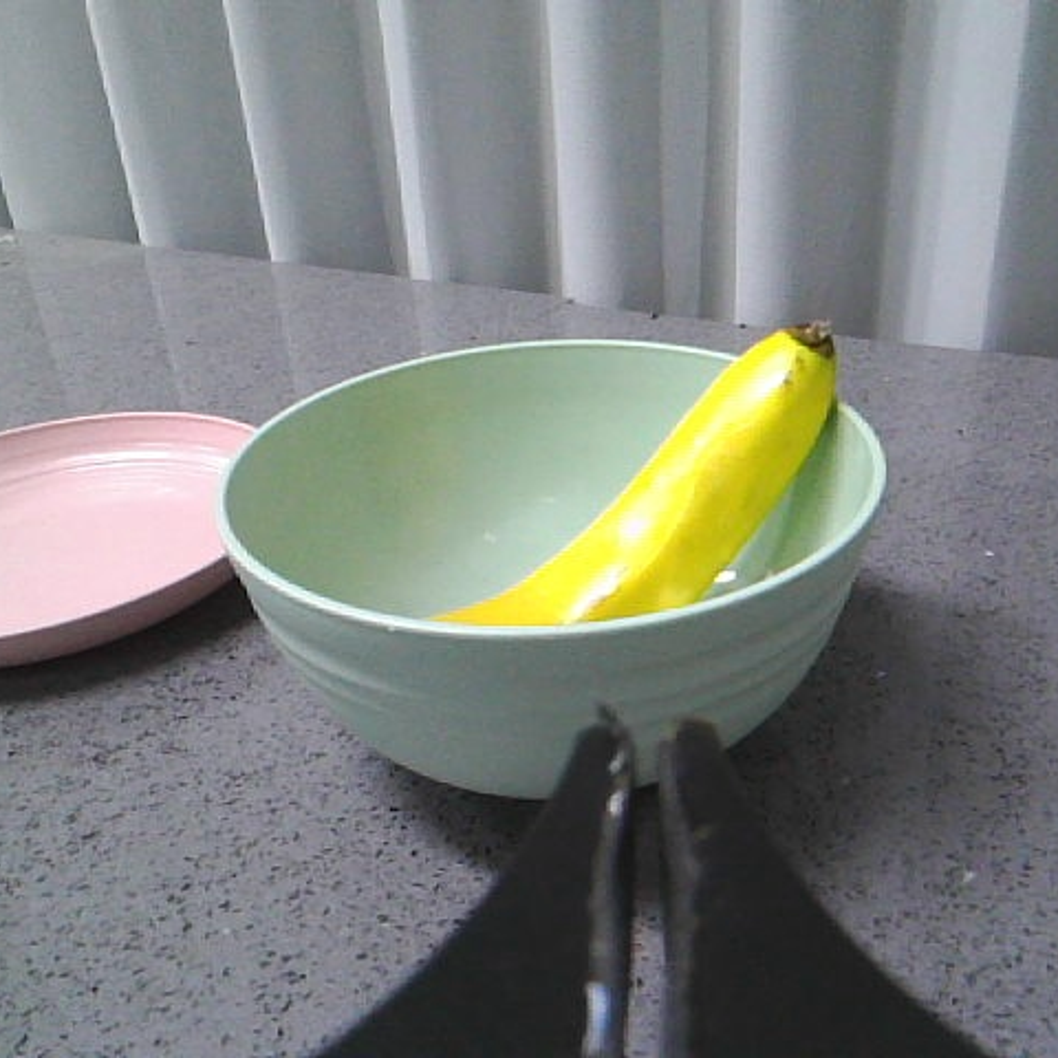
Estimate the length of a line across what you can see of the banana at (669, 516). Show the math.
True span ≈ 4.1 cm
Opposite edges: (636, 477), (718, 572)
Span in the image = √((718 − 636)² + (572 − 477)²) = 125 px
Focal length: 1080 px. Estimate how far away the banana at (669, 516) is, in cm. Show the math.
Depth = focal length × true span ÷ span in the image = 1080 × 4.1 ÷ 125 = 35.4 cm
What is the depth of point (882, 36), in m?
0.635
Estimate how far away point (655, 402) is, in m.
0.407
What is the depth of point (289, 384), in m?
0.642
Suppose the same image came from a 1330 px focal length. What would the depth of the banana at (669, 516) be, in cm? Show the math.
Depth = focal length × true span ÷ span in the image = 1330 × 4.1 ÷ 125 = 43.6 cm
